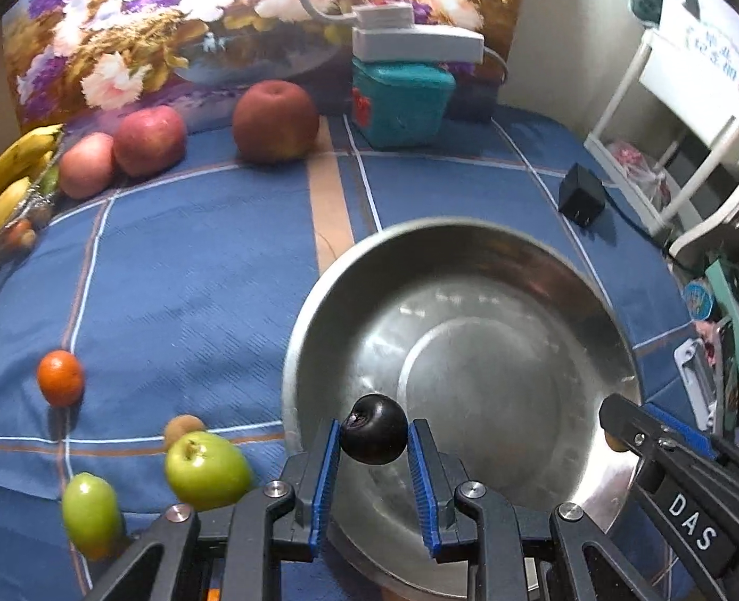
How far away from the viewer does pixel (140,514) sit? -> Roughly 4.8 inches from the viewpoint.
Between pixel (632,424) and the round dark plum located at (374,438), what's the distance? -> Somewhere around 4.4 inches.
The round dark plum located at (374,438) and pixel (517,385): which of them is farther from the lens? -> Looks like pixel (517,385).
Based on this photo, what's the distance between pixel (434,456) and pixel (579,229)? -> About 11.9 inches.
